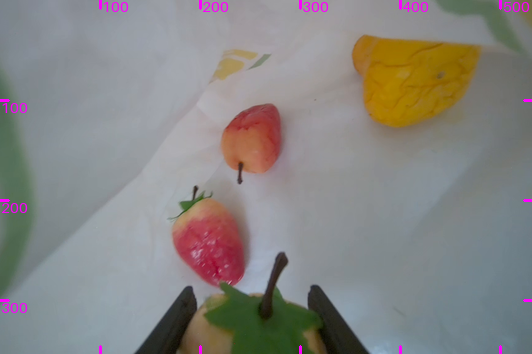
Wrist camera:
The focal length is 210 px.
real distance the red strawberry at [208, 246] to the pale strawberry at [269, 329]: 97 mm
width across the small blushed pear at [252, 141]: 53 mm
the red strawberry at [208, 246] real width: 49 mm
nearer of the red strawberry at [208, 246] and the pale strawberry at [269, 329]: the pale strawberry
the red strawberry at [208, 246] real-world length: 70 mm
